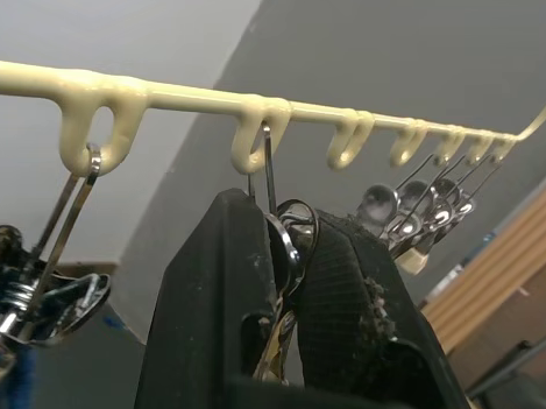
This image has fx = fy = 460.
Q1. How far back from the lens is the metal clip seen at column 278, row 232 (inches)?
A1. 3.5 inches

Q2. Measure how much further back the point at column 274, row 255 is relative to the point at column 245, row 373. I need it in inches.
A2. 1.0 inches

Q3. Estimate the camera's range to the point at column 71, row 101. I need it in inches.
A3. 3.4 inches

